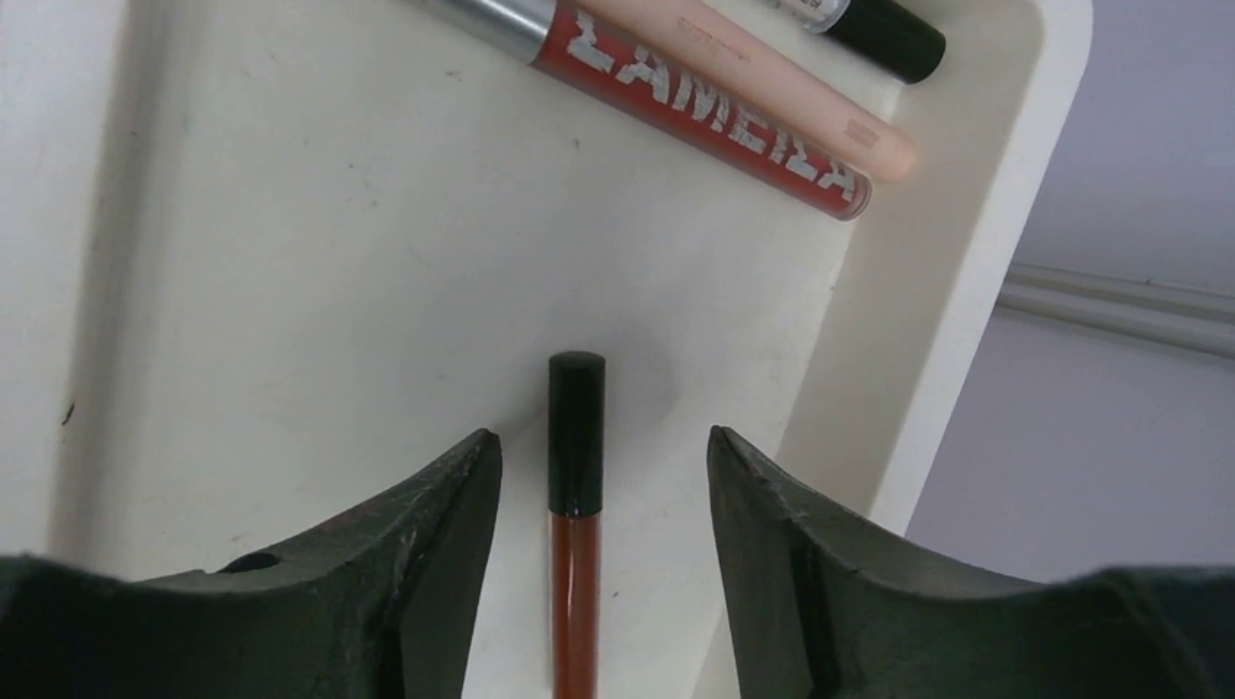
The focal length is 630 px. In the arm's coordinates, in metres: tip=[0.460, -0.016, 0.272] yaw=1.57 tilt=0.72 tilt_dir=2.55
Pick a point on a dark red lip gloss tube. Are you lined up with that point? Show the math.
Dark red lip gloss tube: pixel (577, 367)
Spot straight below the gripper: (598, 438)
Error right in the picture ≈ -0.004 m
Error up in the picture ≈ 0.018 m
Picture right, in the arm's axes = (cos(yaw), sin(yaw)) = (cos(1.57), sin(1.57)) = (0.001, 1.000)
Picture up, in the arm's axes = (-sin(yaw), cos(yaw)) = (-1.000, 0.001)
Move = error right * picture right + error up * picture up = -0.004 * (0.001, 1.000) + 0.018 * (-1.000, 0.001) = (-0.018, -0.004) m
New position = tip + move = (0.460, -0.016) + (-0.018, -0.004) = (0.442, -0.020) m
Length of the move = sqrt((-0.018)^2 + (-0.004)^2) = 0.018 m
Lined up (within 0.02 m)? 0.018 < 0.02, so yes
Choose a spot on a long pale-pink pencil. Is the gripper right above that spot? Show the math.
Long pale-pink pencil: pixel (692, 35)
Spot straight below the gripper: (598, 438)
Error right in the picture ≈ 0.021 m
Error up in the picture ≈ 0.089 m
Picture right, in the arm's axes = (cos(yaw), sin(yaw)) = (cos(1.57), sin(1.57)) = (0.001, 1.000)
Picture up, in the arm's axes = (-sin(yaw), cos(yaw)) = (-1.000, 0.001)
Move = error right * picture right + error up * picture up = 0.021 * (0.001, 1.000) + 0.089 * (-1.000, 0.001) = (-0.089, 0.021) m
New position = tip + move = (0.460, -0.016) + (-0.089, 0.021) = (0.371, 0.005) m
Length of the move = sqrt((-0.089)^2 + 0.021^2) = 0.091 m
Lined up (within 0.02 m)? 0.091 >= 0.02, so no
